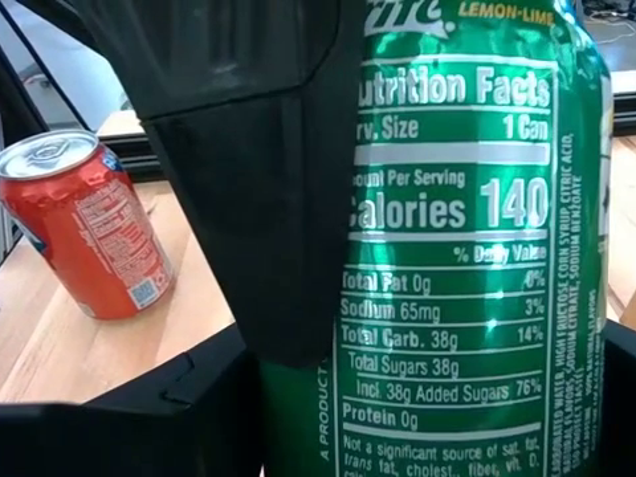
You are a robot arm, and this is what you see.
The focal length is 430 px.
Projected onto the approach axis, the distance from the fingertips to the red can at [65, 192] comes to 139 millimeters.
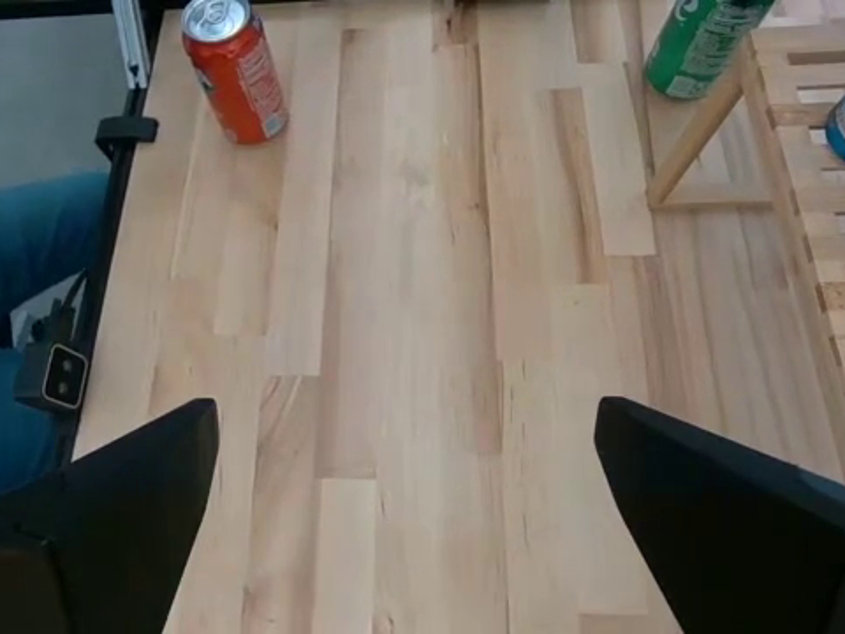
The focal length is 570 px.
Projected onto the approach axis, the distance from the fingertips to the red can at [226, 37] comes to 385 millimeters.
